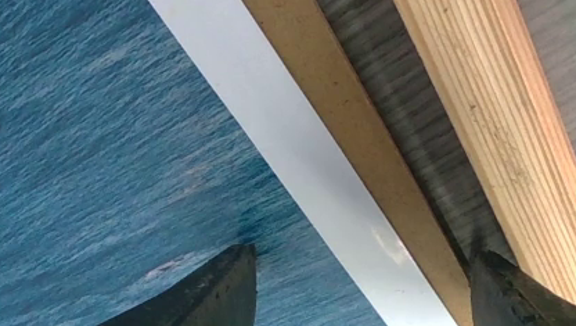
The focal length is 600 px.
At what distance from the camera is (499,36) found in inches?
4.39

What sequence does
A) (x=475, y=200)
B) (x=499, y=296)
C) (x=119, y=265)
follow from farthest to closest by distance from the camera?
(x=119, y=265) > (x=475, y=200) > (x=499, y=296)

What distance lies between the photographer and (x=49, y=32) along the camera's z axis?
0.448 ft

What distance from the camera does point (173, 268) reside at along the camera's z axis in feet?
0.529

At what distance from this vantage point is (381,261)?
15.0 centimetres

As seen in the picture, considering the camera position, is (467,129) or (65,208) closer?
(467,129)

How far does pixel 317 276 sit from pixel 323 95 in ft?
0.165

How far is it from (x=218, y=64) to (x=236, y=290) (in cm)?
4.8

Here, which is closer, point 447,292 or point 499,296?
point 499,296

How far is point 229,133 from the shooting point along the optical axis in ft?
0.460

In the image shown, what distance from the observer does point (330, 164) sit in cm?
14.0

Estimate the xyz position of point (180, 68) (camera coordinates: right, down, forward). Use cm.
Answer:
(-2.3, -2.0, 13.5)

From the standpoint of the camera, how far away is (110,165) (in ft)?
0.491

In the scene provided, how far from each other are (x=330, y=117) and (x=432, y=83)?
0.024 meters

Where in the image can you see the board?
[256,3]

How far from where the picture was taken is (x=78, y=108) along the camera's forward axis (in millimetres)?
144

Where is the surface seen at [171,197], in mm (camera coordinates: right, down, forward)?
(-28, 9, 151)
